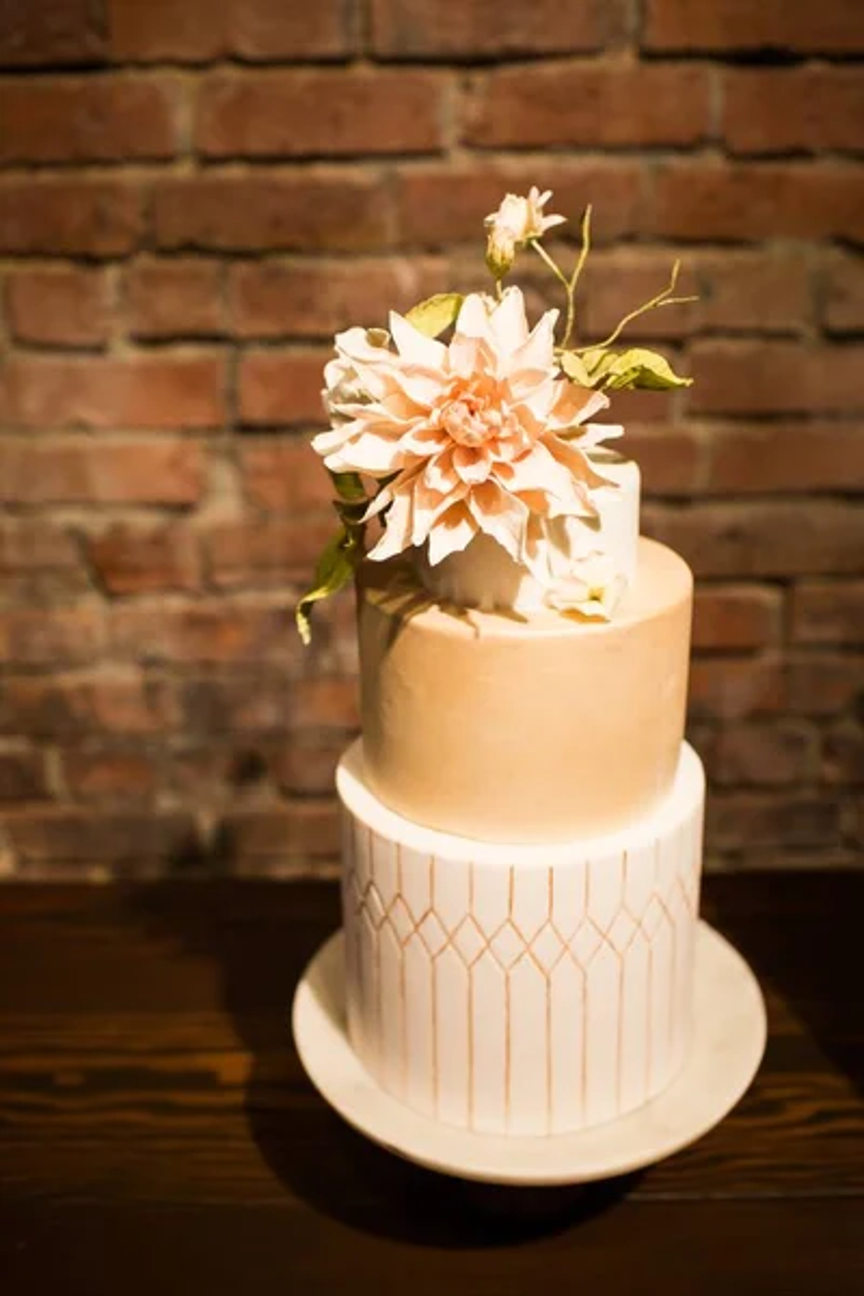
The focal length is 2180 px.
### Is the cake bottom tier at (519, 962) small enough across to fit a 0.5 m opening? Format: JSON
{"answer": true}

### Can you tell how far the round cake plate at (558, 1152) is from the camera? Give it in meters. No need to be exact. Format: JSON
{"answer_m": 1.3}

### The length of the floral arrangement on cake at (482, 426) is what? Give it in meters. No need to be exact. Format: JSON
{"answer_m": 0.3}

